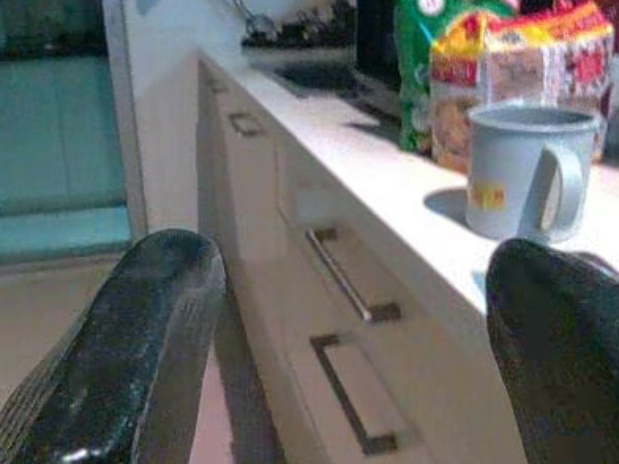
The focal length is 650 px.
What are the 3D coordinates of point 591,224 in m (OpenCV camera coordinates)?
(0.197, -0.005, 0.449)

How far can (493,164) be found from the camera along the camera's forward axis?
0.409 metres

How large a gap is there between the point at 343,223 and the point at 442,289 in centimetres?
20.3

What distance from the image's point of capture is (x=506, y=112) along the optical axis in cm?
44.4

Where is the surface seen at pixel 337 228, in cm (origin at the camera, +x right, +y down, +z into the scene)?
(2.5, -0.4, 60.5)

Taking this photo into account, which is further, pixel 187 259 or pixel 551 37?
pixel 551 37

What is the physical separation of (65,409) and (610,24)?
0.606 m

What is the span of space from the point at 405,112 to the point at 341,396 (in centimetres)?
29.4

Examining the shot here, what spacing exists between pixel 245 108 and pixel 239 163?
174 millimetres

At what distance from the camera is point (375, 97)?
84.3 cm

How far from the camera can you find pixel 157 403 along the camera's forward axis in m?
0.066

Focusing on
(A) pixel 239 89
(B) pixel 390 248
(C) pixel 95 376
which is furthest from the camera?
(A) pixel 239 89

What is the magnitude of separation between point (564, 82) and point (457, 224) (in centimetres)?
18.7

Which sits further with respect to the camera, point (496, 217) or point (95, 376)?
point (496, 217)

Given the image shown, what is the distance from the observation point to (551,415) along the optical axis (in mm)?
81

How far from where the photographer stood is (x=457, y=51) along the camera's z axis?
544mm

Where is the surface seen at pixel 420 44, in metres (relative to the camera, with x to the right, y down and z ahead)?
(0.106, -0.179, 0.604)

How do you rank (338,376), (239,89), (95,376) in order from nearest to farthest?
(95,376) < (338,376) < (239,89)

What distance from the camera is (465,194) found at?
0.520m

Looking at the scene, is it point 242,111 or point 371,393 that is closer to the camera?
point 371,393

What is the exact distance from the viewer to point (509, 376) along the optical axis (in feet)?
0.324

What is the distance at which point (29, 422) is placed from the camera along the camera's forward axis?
6.1 centimetres

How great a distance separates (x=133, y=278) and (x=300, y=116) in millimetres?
785
